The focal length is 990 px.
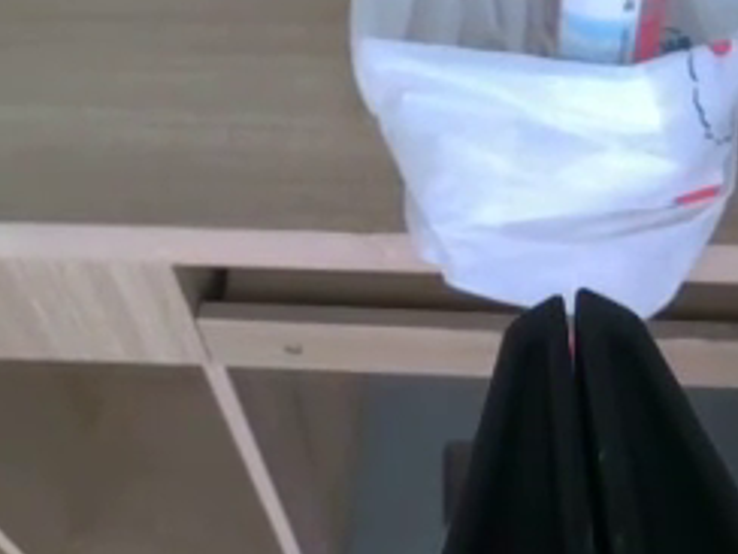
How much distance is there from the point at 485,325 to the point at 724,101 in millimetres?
203

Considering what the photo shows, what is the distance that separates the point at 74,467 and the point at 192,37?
0.581 m

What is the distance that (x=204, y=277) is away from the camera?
1.856 feet

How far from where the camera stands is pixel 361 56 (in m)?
0.459

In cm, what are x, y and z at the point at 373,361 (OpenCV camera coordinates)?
(0.2, 5.2, 58.8)

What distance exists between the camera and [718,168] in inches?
17.02

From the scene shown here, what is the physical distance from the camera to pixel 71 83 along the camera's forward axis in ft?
1.862

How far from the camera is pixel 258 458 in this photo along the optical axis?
719mm

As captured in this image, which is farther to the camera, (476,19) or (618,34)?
(476,19)

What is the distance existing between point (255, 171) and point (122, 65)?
0.120m

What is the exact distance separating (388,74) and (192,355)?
229 millimetres

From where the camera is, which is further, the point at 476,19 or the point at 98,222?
the point at 476,19

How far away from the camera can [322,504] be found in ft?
3.079

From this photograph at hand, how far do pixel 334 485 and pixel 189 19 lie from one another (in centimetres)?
53.3

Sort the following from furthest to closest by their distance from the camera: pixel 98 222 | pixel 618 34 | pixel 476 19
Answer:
pixel 476 19 → pixel 98 222 → pixel 618 34

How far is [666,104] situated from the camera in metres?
0.390

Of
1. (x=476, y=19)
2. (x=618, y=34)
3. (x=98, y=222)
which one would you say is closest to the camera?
(x=618, y=34)

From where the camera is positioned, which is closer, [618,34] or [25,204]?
[618,34]

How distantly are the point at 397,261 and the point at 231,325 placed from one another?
129 millimetres

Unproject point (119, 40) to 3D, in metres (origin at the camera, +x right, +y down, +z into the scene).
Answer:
(-0.140, -0.131, 0.589)

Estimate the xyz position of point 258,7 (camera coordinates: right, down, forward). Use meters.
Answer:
(-0.064, -0.154, 0.601)

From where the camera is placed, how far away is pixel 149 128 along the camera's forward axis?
21.21 inches

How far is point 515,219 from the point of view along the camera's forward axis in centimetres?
42.2
